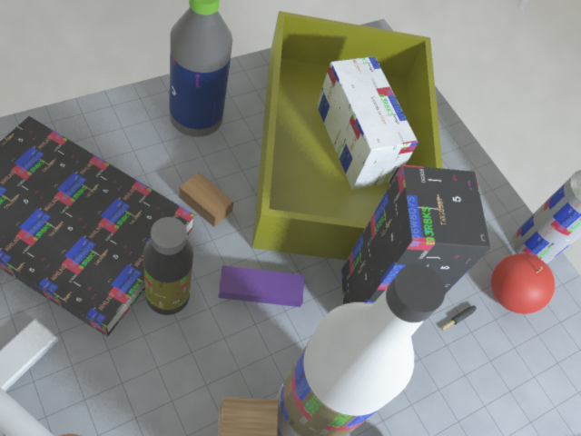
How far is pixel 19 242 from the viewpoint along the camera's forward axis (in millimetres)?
613

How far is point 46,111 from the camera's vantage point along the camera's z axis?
729 millimetres

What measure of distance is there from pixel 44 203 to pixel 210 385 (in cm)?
25.4

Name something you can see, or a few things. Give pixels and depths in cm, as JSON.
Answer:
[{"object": "plug", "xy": [460, 316], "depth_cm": 67.9}, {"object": "bottle", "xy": [358, 358], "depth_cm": 40.9}]

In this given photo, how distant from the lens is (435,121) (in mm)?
728

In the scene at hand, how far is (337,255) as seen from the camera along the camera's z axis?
2.266 ft

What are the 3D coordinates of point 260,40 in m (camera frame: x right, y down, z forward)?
(-0.099, -0.594, 2.065)

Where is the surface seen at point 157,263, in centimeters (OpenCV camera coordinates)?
(-11.7, 4.0, 54.1)

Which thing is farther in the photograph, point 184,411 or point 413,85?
point 413,85

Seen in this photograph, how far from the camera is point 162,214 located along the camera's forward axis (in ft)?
2.156

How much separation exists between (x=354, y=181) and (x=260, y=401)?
29.5 cm

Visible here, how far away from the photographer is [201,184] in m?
0.689

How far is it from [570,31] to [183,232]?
7.595 ft

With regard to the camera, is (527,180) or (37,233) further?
(527,180)

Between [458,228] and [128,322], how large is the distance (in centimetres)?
33.7

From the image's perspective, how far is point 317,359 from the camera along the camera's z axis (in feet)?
1.435

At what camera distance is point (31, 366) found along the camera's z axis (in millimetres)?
580

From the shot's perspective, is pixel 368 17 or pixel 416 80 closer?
pixel 416 80
